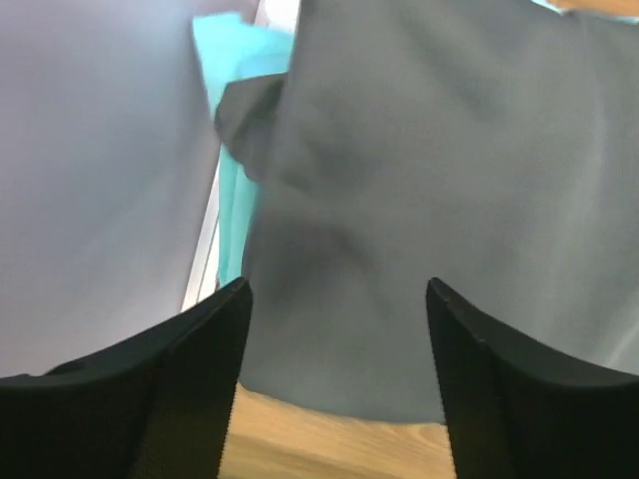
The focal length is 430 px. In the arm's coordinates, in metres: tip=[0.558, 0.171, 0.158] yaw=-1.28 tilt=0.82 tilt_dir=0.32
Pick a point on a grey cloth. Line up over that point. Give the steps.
Grey cloth: pixel (487, 142)
Where the gripper would land: (343, 269)
Error right in the image ≈ 0.063 m
Error up in the image ≈ 0.056 m
Image right, in the arm's axes = (cos(yaw), sin(yaw)) = (cos(-1.28), sin(-1.28)) = (0.287, -0.958)
Image up, in the arm's axes = (-sin(yaw), cos(yaw)) = (0.958, 0.287)
Move = error right · image right + error up · image up = 0.063 · (0.287, -0.958) + 0.056 · (0.958, 0.287) = (0.072, -0.044) m
Goal = tip + move = (0.558, 0.171) + (0.072, -0.044) = (0.630, 0.127) m
Length of the move = √(0.072² + (-0.044)²) = 0.084 m
Already lined up (within 0.02 m)? 0.084 ≥ 0.02, so no
